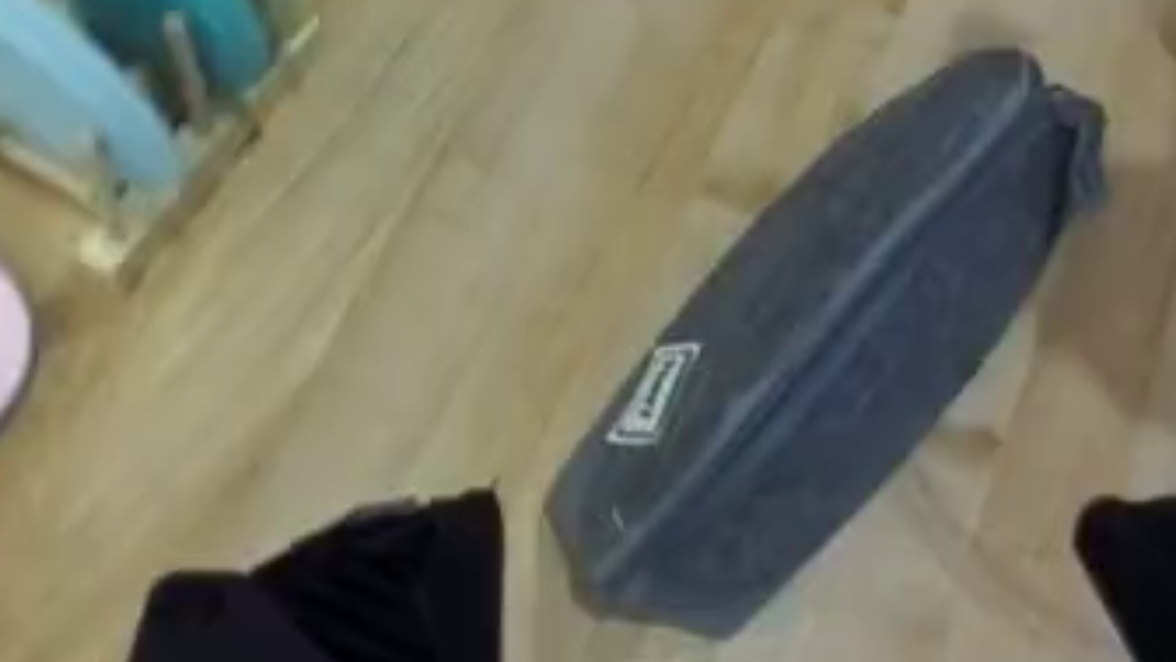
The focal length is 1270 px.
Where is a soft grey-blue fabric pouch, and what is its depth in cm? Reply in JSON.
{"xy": [799, 380], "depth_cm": 34.6}
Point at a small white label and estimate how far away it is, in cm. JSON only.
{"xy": [635, 432], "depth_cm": 38.0}
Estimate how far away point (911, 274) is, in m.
0.367
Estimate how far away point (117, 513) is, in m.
0.406
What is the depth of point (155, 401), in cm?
42.1
